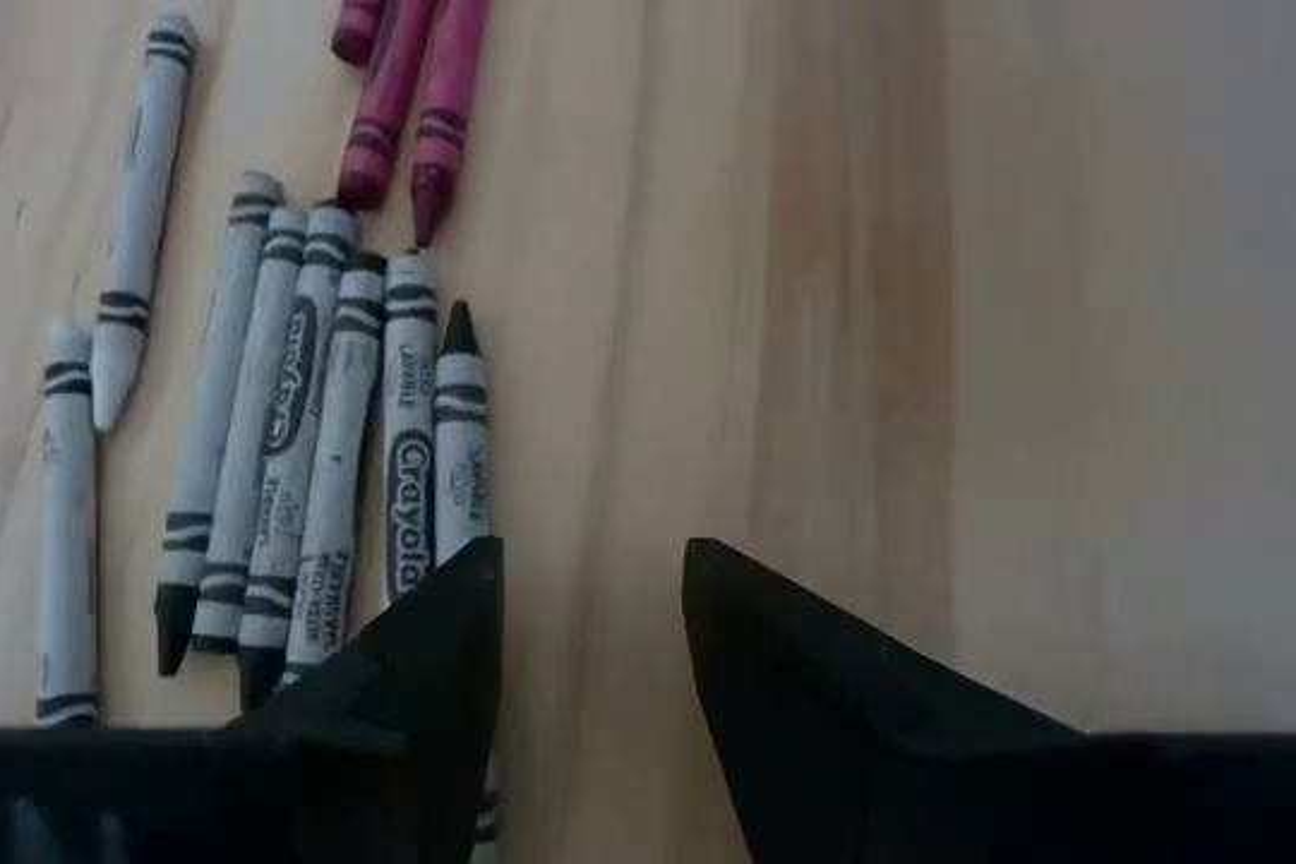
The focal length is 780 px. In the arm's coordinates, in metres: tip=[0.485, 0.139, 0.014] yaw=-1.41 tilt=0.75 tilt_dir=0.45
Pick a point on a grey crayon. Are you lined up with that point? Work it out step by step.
Grey crayon: pixel (258, 190)
Going straight down, the gripper lands at: (619, 583)
Error right in the image ≈ -0.062 m
Error up in the image ≈ 0.074 m
Image right, in the arm's axes = (cos(yaw), sin(yaw)) = (cos(-1.41), sin(-1.41)) = (0.160, -0.987)
Image up, in the arm's axes = (-sin(yaw), cos(yaw)) = (0.987, 0.160)
Move = error right × image right + error up × image up = -0.062 × (0.160, -0.987) + 0.074 × (0.987, 0.160) = (0.063, 0.073) m
Target = tip + move = (0.485, 0.139) + (0.063, 0.073) = (0.548, 0.212) m
Length of the move = √(0.063² + 0.073²) = 0.096 m
Lined up (within 0.02 m)? 0.096 ≥ 0.02, so no
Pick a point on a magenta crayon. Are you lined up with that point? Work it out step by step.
Magenta crayon: pixel (406, 46)
Going straight down, the gripper lands at: (619, 583)
Error right in the image ≈ -0.033 m
Error up in the image ≈ 0.101 m
Image right, in the arm's axes = (cos(yaw), sin(yaw)) = (cos(-1.41), sin(-1.41)) = (0.160, -0.987)
Image up, in the arm's axes = (-sin(yaw), cos(yaw)) = (0.987, 0.160)
Move = error right × image right + error up × image up = -0.033 × (0.160, -0.987) + 0.101 × (0.987, 0.160) = (0.094, 0.049) m
Target = tip + move = (0.485, 0.139) + (0.094, 0.049) = (0.579, 0.188) m
Length of the move = √(0.094² + 0.049²) = 0.106 m
Lined up (within 0.02 m)? 0.106 ≥ 0.02, so no
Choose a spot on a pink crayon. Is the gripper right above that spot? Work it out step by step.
Pink crayon: pixel (462, 46)
Going straight down, the gripper lands at: (619, 583)
Error right in the image ≈ -0.023 m
Error up in the image ≈ 0.100 m
Image right, in the arm's axes = (cos(yaw), sin(yaw)) = (cos(-1.41), sin(-1.41)) = (0.160, -0.987)
Image up, in the arm's axes = (-sin(yaw), cos(yaw)) = (0.987, 0.160)
Move = error right × image right + error up × image up = -0.023 × (0.160, -0.987) + 0.100 × (0.987, 0.160) = (0.095, 0.039) m
Target = tip + move = (0.485, 0.139) + (0.095, 0.039) = (0.580, 0.178) m
Length of the move = √(0.095² + 0.039²) = 0.103 m
Lined up (within 0.02 m)? 0.103 ≥ 0.02, so no
